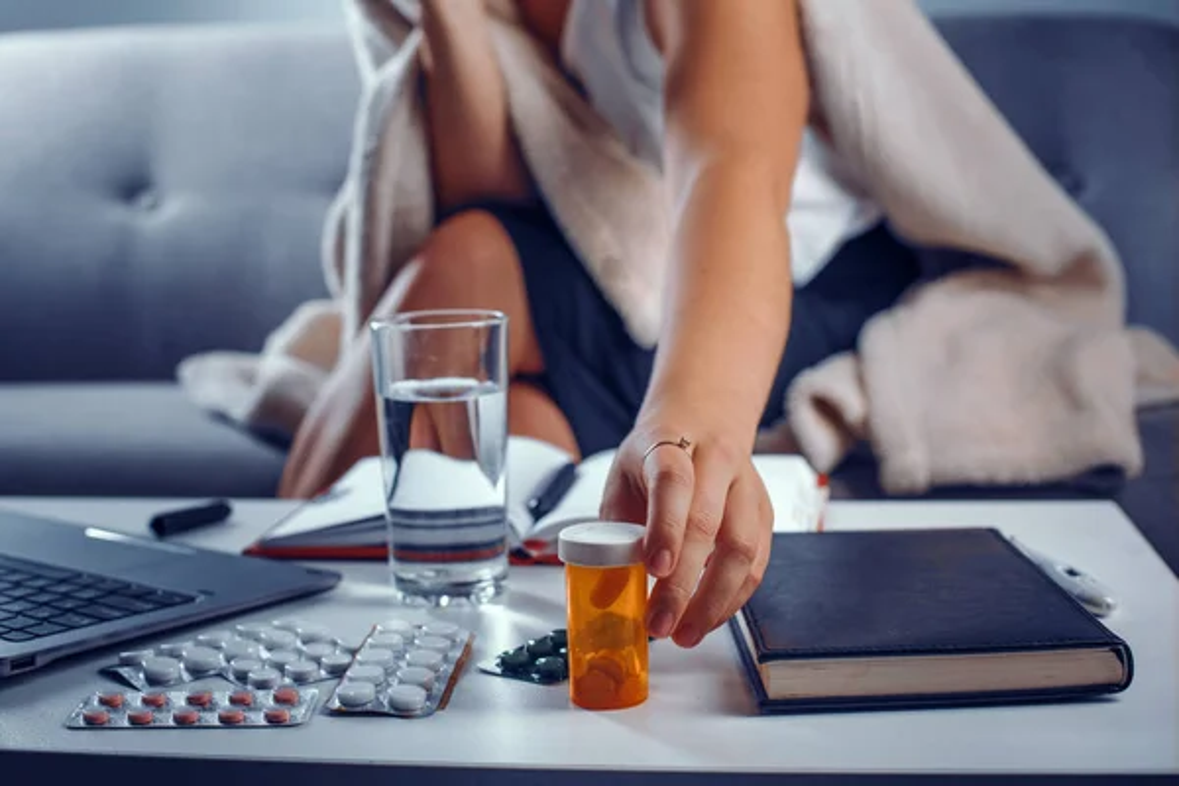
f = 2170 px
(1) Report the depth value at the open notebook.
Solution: It's roughly 1.176 metres from the lens.
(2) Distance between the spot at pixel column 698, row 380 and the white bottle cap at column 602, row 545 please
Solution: That's roughly 0.169 metres.
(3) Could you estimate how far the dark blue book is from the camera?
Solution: The camera is 0.871 metres from the dark blue book.
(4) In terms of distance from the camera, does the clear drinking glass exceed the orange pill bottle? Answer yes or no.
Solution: Yes.
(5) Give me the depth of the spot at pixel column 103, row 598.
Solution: The spot at pixel column 103, row 598 sits about 0.986 metres away.
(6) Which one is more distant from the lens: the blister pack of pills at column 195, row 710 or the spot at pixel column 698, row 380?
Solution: That would be the spot at pixel column 698, row 380.
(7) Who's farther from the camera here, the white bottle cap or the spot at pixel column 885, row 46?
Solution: The more distant is the spot at pixel column 885, row 46.
